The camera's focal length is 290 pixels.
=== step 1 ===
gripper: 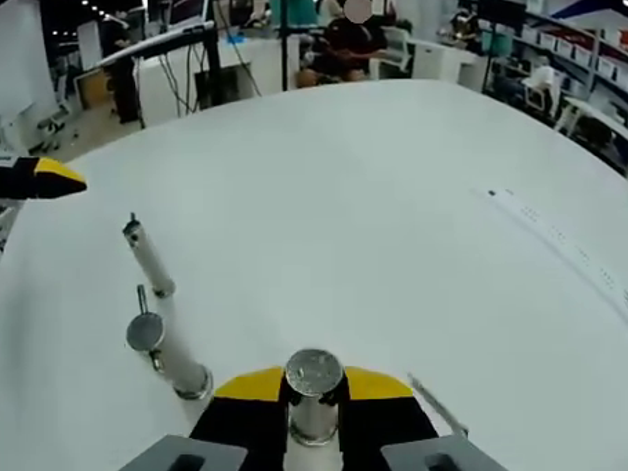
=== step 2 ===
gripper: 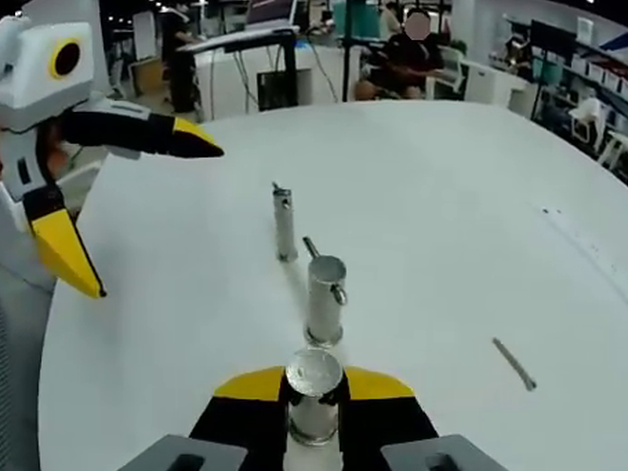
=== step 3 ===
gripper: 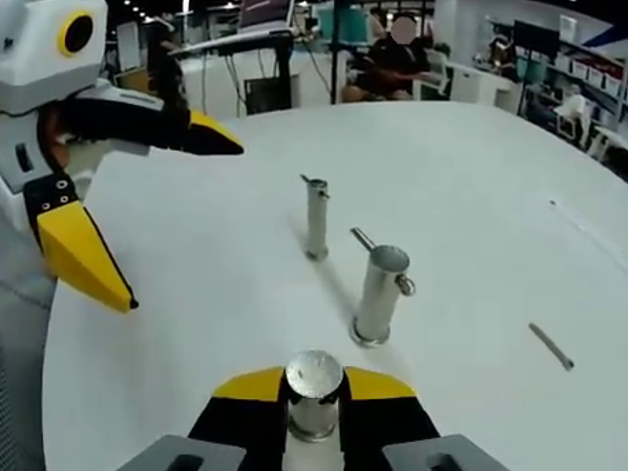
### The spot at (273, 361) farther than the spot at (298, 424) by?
4.7cm.

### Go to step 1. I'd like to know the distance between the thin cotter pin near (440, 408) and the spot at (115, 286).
24.8cm.

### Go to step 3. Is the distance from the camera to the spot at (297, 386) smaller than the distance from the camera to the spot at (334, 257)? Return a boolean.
True

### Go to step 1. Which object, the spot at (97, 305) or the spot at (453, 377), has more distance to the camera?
The spot at (97, 305).

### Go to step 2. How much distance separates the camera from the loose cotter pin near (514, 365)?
15.9cm.

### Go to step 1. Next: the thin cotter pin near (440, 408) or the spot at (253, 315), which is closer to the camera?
The thin cotter pin near (440, 408).

